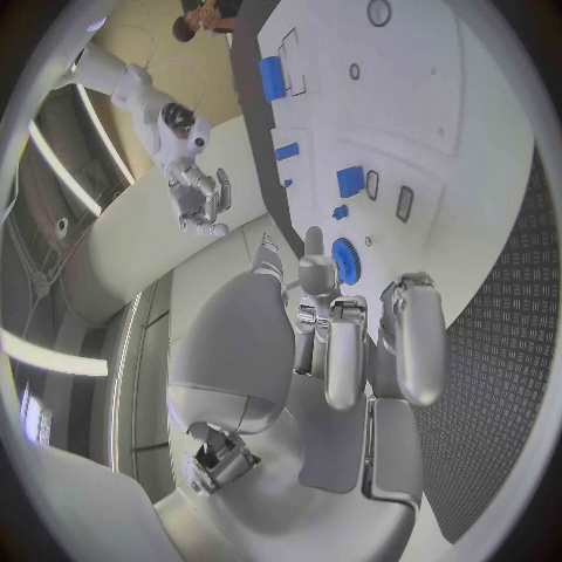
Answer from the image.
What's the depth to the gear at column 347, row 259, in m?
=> 0.203 metres
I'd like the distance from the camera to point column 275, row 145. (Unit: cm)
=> 30.6 centimetres
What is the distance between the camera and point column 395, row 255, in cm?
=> 13.3 centimetres
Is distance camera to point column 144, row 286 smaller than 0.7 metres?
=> No
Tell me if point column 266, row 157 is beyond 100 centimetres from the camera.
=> No
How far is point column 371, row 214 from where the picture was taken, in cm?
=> 14.6 centimetres
